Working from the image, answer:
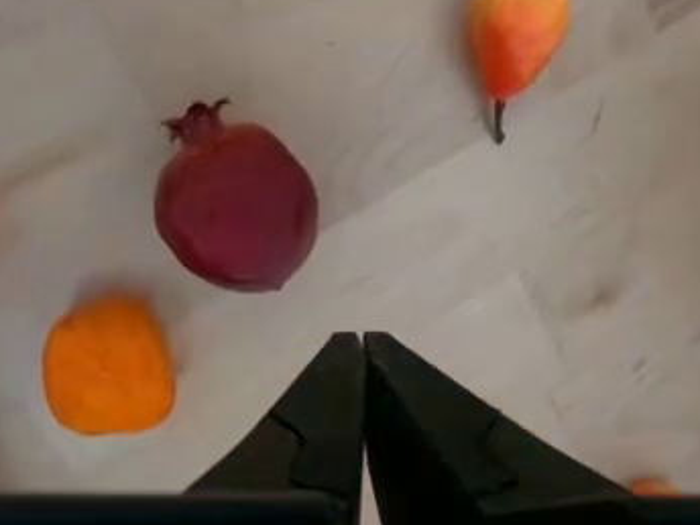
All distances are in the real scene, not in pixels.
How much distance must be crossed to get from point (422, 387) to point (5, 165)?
165mm

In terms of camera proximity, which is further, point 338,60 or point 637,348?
point 637,348

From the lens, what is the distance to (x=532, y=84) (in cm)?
21.7

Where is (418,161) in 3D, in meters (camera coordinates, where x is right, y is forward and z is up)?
(0.022, 0.216, 0.033)

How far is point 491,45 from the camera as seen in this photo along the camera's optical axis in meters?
0.193

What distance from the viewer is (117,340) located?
0.186 meters

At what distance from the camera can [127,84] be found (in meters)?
0.193

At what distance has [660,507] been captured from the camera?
0.117 ft

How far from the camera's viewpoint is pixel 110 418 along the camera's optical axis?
18.7 centimetres

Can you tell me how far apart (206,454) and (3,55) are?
0.475 ft

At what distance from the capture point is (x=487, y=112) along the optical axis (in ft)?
0.709

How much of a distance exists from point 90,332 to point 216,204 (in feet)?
0.182

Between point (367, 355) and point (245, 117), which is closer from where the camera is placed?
point (367, 355)

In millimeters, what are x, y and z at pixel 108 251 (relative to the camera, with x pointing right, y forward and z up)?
(-77, 204, 4)

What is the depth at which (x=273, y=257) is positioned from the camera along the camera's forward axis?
7.00 inches

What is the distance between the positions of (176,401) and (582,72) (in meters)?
0.174

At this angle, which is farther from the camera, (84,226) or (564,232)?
(564,232)

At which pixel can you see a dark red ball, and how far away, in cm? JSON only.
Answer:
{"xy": [237, 208], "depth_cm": 17.2}
